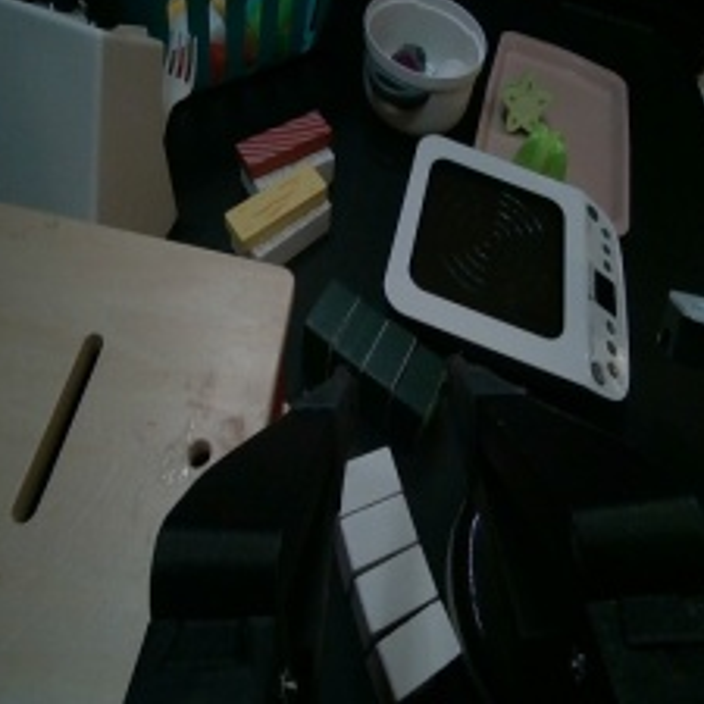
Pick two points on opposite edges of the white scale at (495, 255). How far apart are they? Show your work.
Actual size: about 18.6 cm
Edges: (400, 216), (623, 306)
Apparent size = sqrt((623 - 400)^2 + (306 - 216)^2) = 240 px
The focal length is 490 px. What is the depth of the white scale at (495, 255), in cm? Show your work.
Depth = focal length * actual size / apparent size = 490 * 18.6 / 240 = 38.0 cm
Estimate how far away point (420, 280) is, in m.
0.364
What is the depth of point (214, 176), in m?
0.421
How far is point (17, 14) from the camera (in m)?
0.277
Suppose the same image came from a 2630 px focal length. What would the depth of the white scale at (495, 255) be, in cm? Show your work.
Depth = focal length * actual size / apparent size = 2630 * 18.6 / 240 = 203.8 cm
